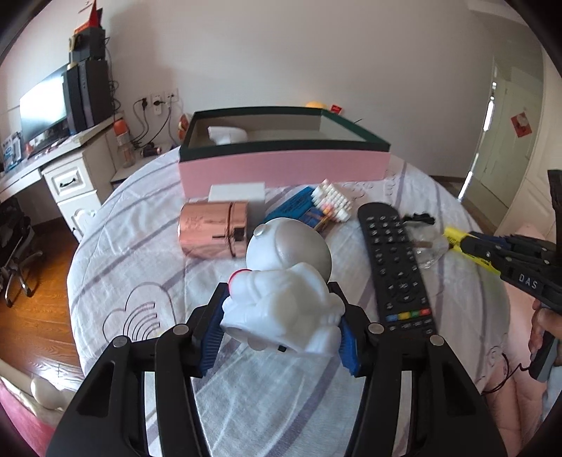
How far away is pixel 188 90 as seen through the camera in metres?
0.984

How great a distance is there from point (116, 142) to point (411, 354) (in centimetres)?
127.9

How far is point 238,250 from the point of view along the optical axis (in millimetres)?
155

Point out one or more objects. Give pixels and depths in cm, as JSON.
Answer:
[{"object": "white box", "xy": [237, 193], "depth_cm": 18.0}, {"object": "blue packet", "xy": [299, 207], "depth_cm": 20.7}, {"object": "remote control", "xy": [397, 267], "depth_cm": 15.0}, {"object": "copper tin", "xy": [214, 230], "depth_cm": 14.8}, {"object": "pink box", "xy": [281, 169], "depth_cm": 24.3}]

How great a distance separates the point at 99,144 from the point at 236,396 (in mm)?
1131

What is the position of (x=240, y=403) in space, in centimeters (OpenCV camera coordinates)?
(-2.0, 9.3, 8.9)

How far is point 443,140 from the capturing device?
166.8 cm

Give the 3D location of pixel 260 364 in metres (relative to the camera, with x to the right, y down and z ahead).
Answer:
(-0.009, 0.077, 0.108)

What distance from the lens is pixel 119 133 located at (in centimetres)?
77.9

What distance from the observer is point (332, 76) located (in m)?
1.123

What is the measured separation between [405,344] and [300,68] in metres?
1.446

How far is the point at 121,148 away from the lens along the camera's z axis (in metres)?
0.836

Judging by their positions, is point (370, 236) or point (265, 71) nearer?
point (370, 236)

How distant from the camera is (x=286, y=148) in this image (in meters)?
0.229

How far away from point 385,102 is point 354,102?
300mm

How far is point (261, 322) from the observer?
2.74 inches

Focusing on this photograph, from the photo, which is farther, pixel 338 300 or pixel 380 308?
pixel 380 308

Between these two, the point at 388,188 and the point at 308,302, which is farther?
the point at 388,188
